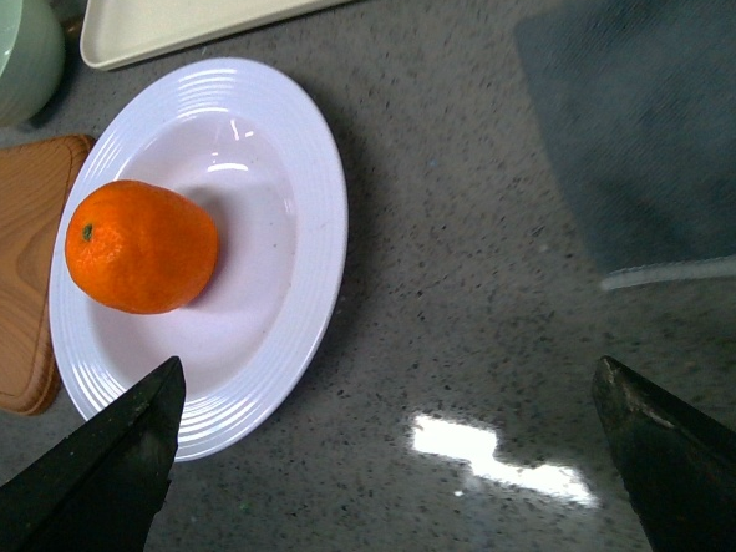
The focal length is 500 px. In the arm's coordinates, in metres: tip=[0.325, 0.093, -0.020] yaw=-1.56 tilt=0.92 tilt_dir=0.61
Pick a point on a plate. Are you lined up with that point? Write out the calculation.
Plate: pixel (226, 133)
Going straight down, the gripper lands at: (542, 365)
Gap right in the picture ≈ -0.160 m
Gap up in the picture ≈ 0.129 m
Picture right, in the arm's axes = (cos(yaw), sin(yaw)) = (cos(-1.56), sin(-1.56)) = (0.011, -1.000)
Picture up, in the arm's axes = (-sin(yaw), cos(yaw)) = (1.000, 0.011)
Move = gap right · picture right + gap up · picture up = -0.160 · (0.011, -1.000) + 0.129 · (1.000, 0.011) = (0.127, 0.161) m
New position = tip + move = (0.325, 0.093) + (0.127, 0.161) = (0.452, 0.254) m
Length of the move = √(0.127² + 0.161²) = 0.205 m
Lined up (within 0.02 m)? 0.205 ≥ 0.02, so no
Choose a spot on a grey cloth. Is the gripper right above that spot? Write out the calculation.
Grey cloth: pixel (629, 66)
Going straight down, the gripper lands at: (542, 365)
Gap right in the picture ≈ 0.041 m
Gap up in the picture ≈ 0.116 m
Picture right, in the arm's axes = (cos(yaw), sin(yaw)) = (cos(-1.56), sin(-1.56)) = (0.011, -1.000)
Picture up, in the arm's axes = (-sin(yaw), cos(yaw)) = (1.000, 0.011)
Move = gap right · picture right + gap up · picture up = 0.041 · (0.011, -1.000) + 0.116 · (1.000, 0.011) = (0.116, -0.040) m
New position = tip + move = (0.325, 0.093) + (0.116, -0.040) = (0.441, 0.053) m
Length of the move = √(0.116² + (-0.040)²) = 0.123 m
Lined up (within 0.02 m)? 0.123 ≥ 0.02, so no
